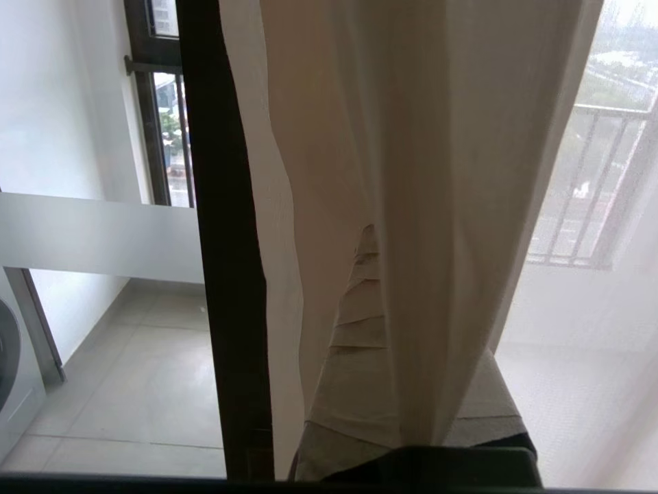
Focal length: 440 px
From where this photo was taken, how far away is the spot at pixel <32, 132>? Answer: 1.502 metres
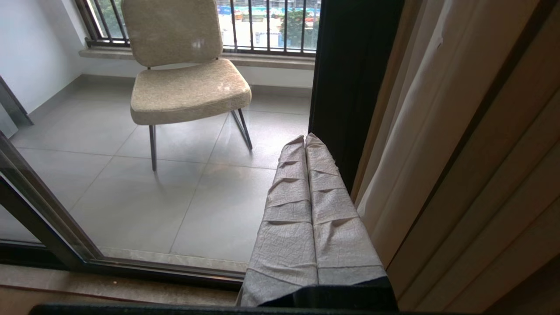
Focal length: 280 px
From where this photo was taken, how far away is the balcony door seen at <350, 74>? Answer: 0.512 metres
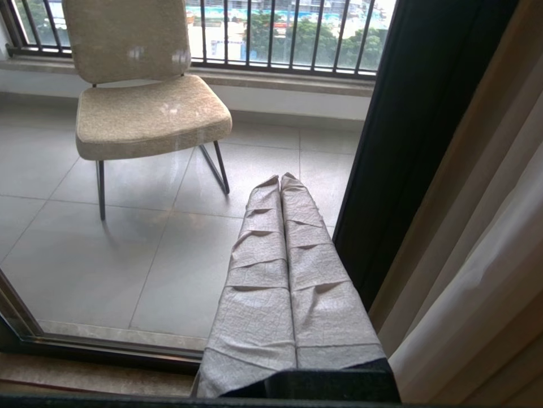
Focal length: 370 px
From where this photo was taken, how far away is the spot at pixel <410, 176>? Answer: 0.608 metres
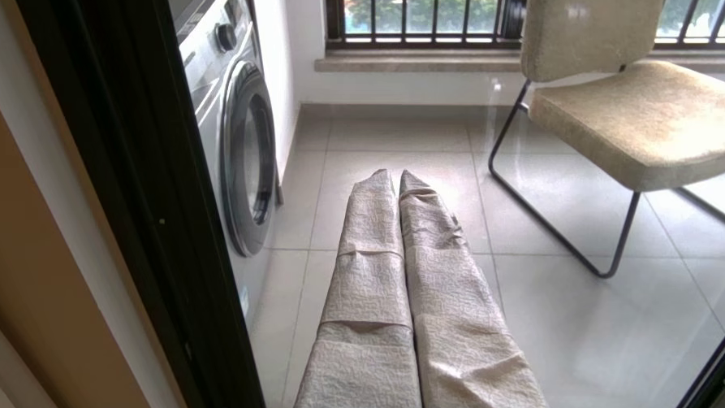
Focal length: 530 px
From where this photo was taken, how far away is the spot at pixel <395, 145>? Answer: 2.081 metres
